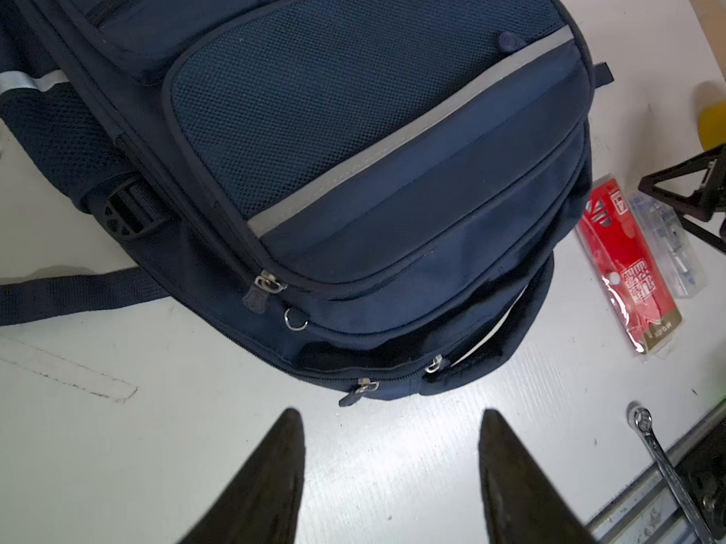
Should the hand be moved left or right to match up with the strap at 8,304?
left
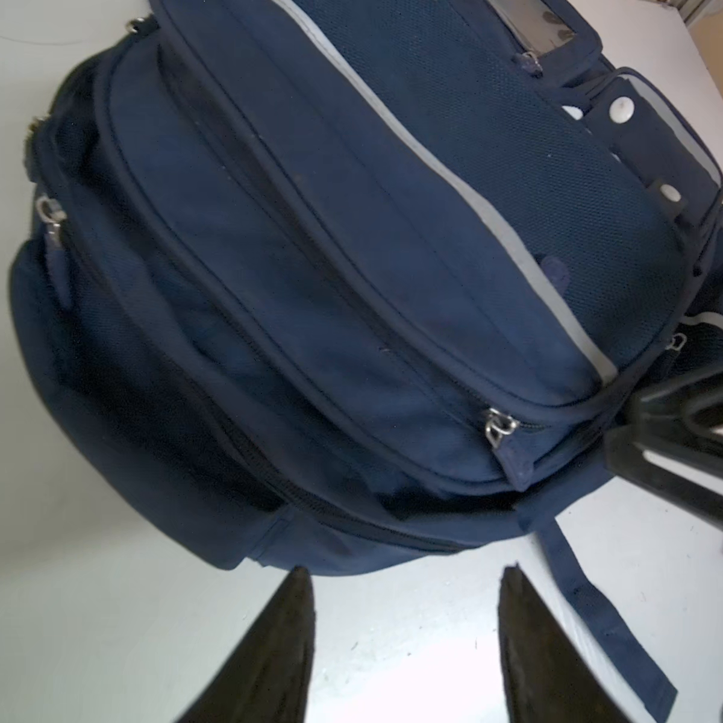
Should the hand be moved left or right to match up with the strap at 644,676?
right
